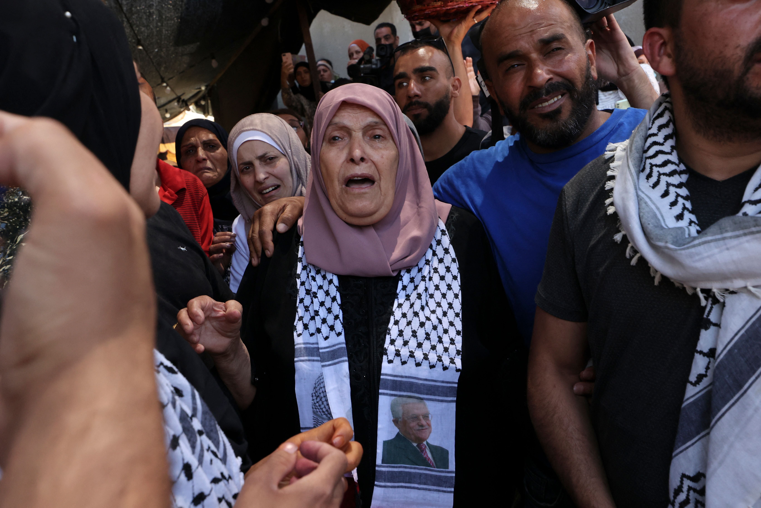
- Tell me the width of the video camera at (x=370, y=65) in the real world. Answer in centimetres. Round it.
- About 17 centimeters
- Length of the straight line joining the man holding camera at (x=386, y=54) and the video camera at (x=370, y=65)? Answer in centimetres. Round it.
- About 15 centimeters
